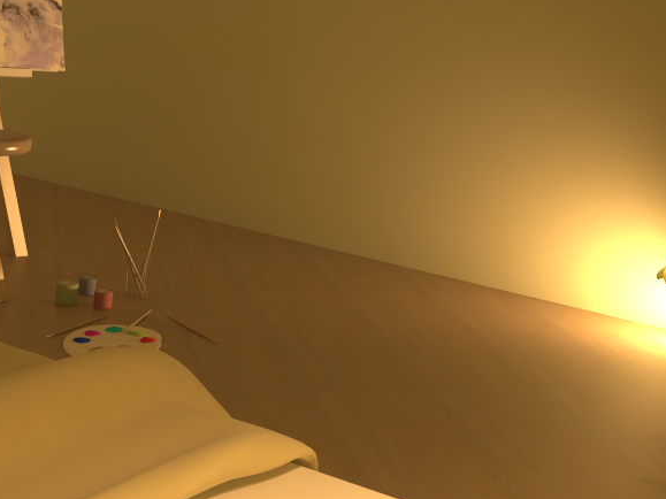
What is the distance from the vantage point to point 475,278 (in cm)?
454

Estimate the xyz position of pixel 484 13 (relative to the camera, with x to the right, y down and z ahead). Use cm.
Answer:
(66, -102, 434)

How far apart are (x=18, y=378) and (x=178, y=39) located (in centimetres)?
374

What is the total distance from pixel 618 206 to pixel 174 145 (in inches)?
90.7

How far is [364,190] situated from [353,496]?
3.23 meters

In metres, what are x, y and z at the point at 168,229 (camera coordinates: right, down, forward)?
(-0.78, -0.10, 4.93)

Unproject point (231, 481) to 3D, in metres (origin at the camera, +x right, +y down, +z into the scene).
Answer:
(-0.15, 0.36, 1.61)

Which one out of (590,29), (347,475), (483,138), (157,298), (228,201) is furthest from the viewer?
(228,201)

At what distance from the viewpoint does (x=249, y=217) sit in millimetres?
5106

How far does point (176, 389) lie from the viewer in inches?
73.0

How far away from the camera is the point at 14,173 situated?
5.85 m

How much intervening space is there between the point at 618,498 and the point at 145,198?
343cm

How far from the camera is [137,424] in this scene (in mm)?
1692

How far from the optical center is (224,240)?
4.82m

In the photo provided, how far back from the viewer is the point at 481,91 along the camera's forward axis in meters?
4.40

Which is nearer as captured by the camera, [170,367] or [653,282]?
[170,367]

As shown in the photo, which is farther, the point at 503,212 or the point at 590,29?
the point at 503,212

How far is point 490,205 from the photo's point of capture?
4.45 m

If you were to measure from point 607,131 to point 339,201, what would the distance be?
52.3 inches

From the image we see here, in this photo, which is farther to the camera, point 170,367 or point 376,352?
point 376,352

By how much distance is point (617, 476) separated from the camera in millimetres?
2691

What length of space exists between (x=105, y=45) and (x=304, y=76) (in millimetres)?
1219

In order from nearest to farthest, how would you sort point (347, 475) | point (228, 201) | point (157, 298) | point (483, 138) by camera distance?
point (347, 475) → point (157, 298) → point (483, 138) → point (228, 201)
